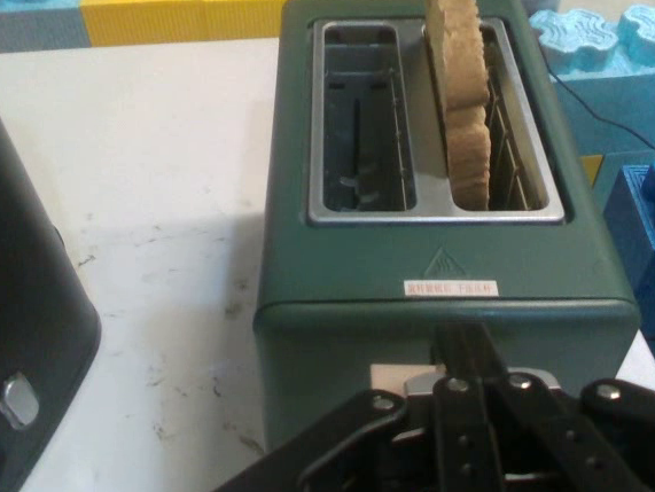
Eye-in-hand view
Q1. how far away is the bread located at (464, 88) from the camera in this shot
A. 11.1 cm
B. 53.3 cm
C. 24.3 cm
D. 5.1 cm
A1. C

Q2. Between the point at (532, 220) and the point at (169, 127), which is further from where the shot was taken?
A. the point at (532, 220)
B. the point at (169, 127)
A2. B

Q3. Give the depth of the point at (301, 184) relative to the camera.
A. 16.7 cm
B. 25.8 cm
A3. B

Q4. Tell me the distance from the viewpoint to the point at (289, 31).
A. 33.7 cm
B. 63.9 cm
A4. A

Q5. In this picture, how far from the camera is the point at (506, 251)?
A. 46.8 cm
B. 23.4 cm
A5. B

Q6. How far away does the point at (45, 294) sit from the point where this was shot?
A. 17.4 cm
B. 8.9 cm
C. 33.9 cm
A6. C

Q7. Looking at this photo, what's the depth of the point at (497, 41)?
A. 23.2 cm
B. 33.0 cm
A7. B

